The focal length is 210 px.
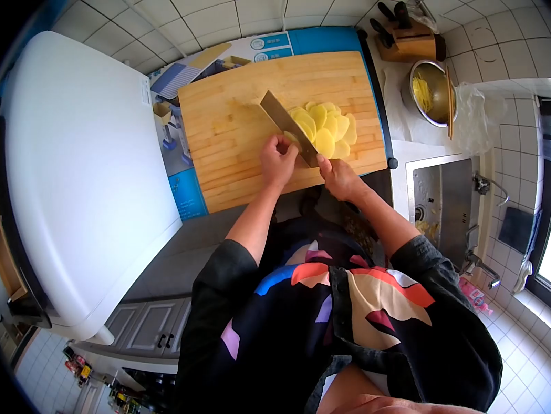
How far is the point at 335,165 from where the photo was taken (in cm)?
38.3

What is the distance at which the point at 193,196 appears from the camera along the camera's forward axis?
504 mm

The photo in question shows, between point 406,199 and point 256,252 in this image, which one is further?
point 406,199

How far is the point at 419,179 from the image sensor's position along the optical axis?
0.74 m

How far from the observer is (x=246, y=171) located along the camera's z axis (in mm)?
467

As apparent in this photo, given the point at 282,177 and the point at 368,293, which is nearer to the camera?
the point at 368,293

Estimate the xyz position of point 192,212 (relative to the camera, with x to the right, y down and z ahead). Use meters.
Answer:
(-0.209, 0.014, 0.508)

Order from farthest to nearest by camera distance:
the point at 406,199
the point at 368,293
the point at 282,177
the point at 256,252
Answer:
the point at 406,199
the point at 282,177
the point at 256,252
the point at 368,293

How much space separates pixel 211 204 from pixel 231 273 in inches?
8.52

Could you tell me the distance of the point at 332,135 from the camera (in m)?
0.44

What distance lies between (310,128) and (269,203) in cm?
18.4

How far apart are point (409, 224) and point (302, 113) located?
1.032 feet

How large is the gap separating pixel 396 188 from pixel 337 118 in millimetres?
288

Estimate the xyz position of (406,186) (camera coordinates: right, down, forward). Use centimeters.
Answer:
(39.4, -6.5, 55.3)

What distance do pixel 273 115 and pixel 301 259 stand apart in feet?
1.01

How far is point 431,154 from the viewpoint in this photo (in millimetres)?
526

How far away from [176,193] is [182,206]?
37 mm

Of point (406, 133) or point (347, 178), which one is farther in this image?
point (406, 133)

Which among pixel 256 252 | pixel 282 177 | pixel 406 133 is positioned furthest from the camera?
pixel 406 133

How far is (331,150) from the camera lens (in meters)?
0.45

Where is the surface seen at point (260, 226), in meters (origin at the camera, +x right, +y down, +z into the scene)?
(-0.027, 0.033, 0.374)

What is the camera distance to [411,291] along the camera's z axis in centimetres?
24.1

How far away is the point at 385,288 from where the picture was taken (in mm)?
243
